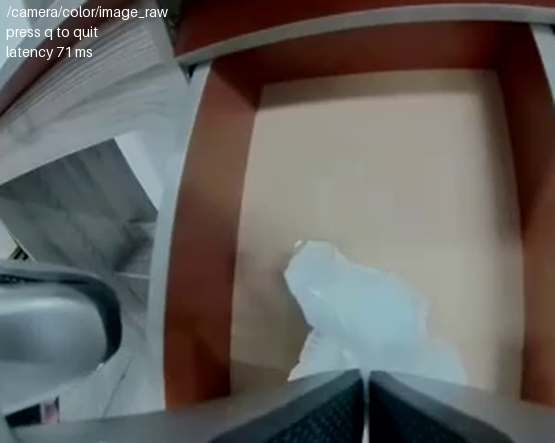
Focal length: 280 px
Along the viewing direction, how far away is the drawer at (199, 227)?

6.0 inches

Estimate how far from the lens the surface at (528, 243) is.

4.0 inches

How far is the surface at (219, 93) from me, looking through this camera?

6.3 inches

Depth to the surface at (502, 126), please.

4.8 inches

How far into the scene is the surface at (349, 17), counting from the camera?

4.2 inches

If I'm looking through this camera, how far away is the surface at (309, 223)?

6.5 inches

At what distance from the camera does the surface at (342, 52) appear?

6.2 inches

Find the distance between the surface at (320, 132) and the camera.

6.8 inches

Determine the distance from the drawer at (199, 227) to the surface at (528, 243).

6.8 inches

